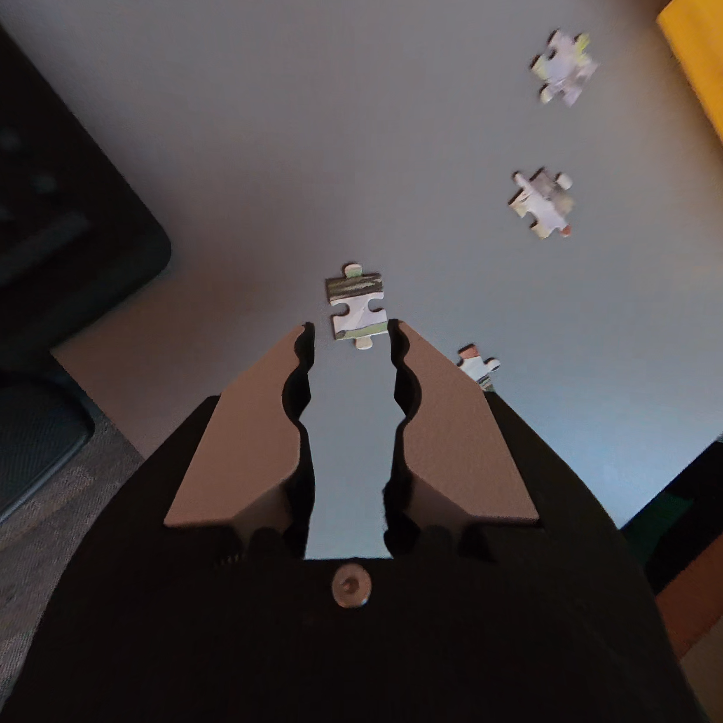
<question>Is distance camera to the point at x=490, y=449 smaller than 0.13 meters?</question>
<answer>yes</answer>
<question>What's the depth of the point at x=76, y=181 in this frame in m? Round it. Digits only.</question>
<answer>0.14</answer>
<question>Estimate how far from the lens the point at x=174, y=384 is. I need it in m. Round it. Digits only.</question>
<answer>0.17</answer>
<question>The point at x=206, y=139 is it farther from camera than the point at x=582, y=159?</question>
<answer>no</answer>
